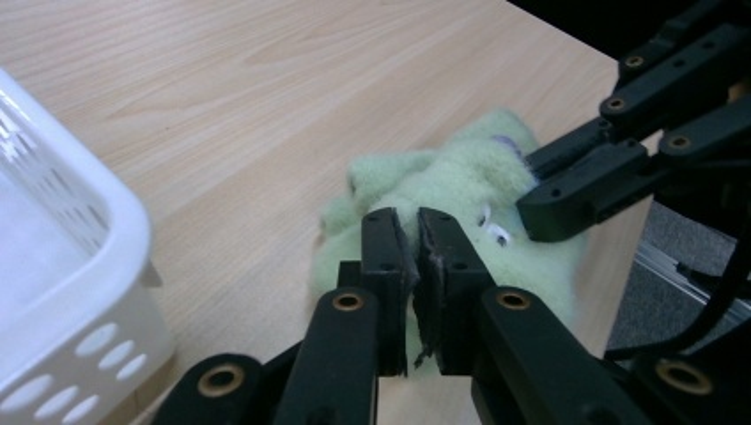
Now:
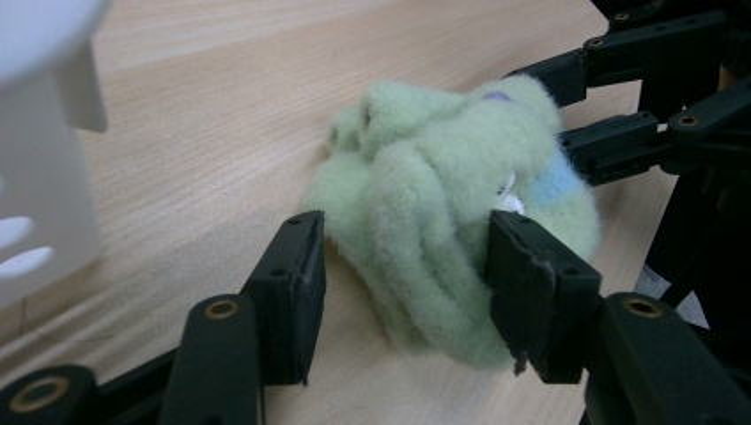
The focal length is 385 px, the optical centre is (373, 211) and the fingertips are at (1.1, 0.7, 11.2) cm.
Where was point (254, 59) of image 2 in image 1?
[255, 177]
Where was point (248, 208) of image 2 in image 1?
[270, 292]
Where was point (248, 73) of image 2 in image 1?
[253, 190]
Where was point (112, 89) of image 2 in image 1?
[163, 232]
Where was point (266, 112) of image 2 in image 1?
[271, 216]
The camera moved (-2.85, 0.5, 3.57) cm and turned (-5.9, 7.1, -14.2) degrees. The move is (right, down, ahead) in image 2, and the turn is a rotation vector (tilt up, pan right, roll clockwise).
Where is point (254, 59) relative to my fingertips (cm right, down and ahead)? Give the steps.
In image 1: (255, 177)
Lens distortion: small
With the camera's turn undone = (255, 177) rotated by (5.9, -7.1, 14.2) degrees = (216, 98)
Shift in y = 98 - 59 = 39 px
Pixels from centre = 98 - 211 = -113 px
Depth = (focal length * move down - pixels from centre * move ahead) / shift = (385 * 0.5 - (-113) * 3.57) / 39 = (192.5 - (-403.41)) / 39 = 595.91 / 39 = 15.3 cm
Right of the camera = (x - centre x) * depth / focal length = (254 - 373) * 15.3 / 385 = -4.7 cm
Down from the camera = (y - centre y) * depth / focal length = (59 - 211) * 15.3 / 385 = -6.0 cm
From the fingertips = (right, down, depth) - fingertips = (-4.7, -6.0, 15.3) - (1.1, 0.7, 11.2) = (-5.8, -6.7, 4.1) cm
Is that point where the fingertips would close? no
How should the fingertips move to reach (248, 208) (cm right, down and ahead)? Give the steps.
In image 1: (270, 292)
Lens distortion: small
With the camera's turn undone = (270, 292) rotated by (5.9, -7.1, 14.2) degrees = (206, 220)
Shift in x = 206 - 248 = -42 px
Pixels from centre = 206 - 373 = -167 px
Depth = (focal length * move right - pixels from centre * move ahead) / shift = (385 * (-2.85) - (-167) * 3.57) / (-42) = (-1097.25 - (-596.19)) / (-42) = -501.06 / (-42) = 11.9 cm
Right of the camera = (x - centre x) * depth / focal length = (248 - 373) * 11.9 / 385 = -3.9 cm
Down from the camera = (y - centre y) * depth / focal length = (208 - 211) * 11.9 / 385 = -0.1 cm
From the fingertips = (right, down, depth) - fingertips = (-3.9, -0.1, 11.9) - (1.1, 0.7, 11.2) = (-5.0, -0.8, 0.7) cm
Is that point where the fingertips would close? maybe
